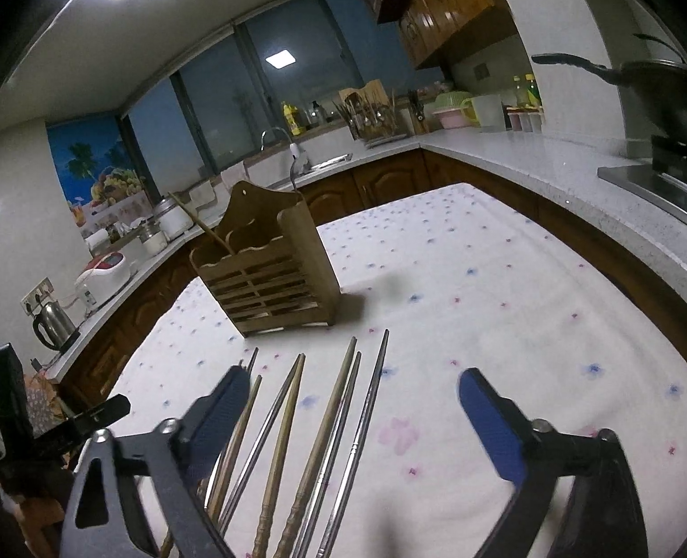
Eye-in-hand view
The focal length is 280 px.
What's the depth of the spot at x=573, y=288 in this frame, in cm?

It's 20.0 cm away.

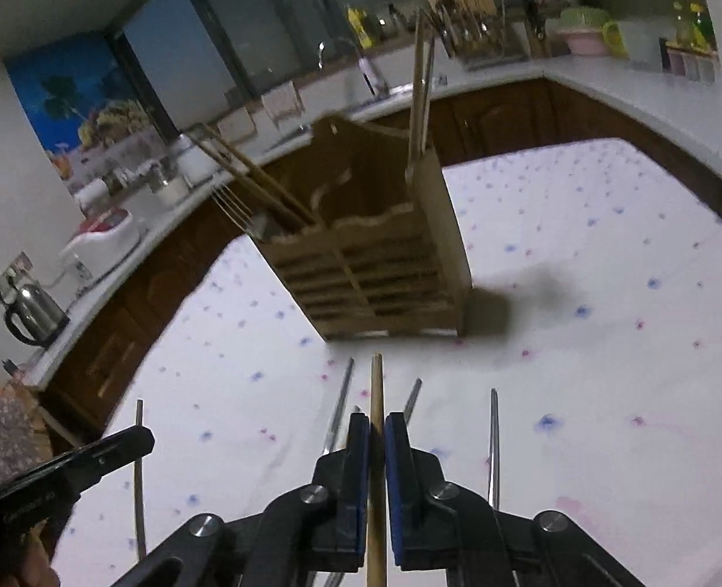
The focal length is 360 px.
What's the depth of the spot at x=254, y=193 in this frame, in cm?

It's 28.3 cm away.

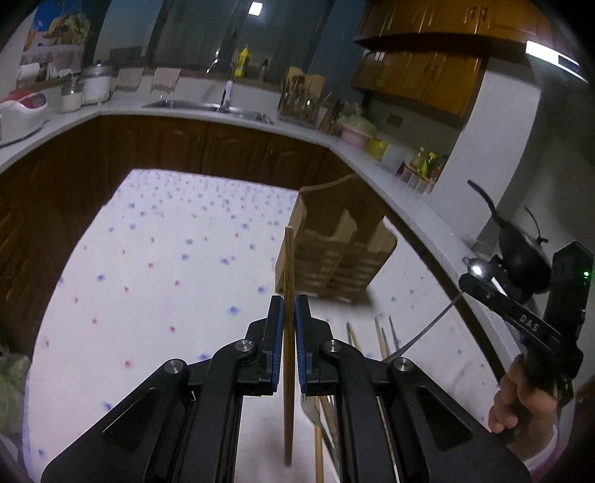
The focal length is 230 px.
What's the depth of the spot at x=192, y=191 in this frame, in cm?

It's 49.4 cm away.

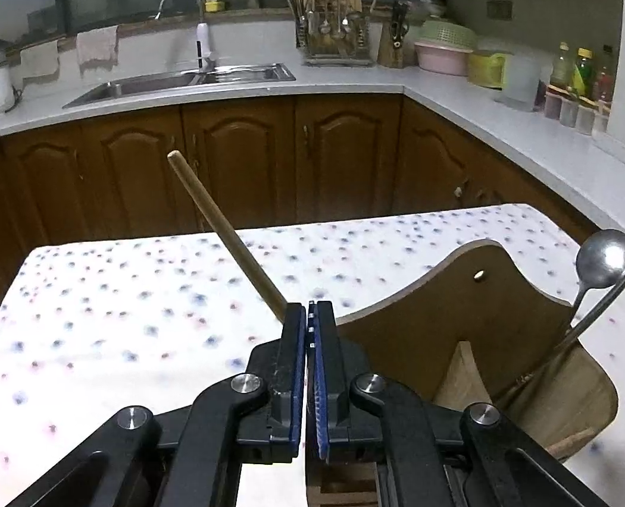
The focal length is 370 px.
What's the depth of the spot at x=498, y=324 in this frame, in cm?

It's 16.0 cm away.

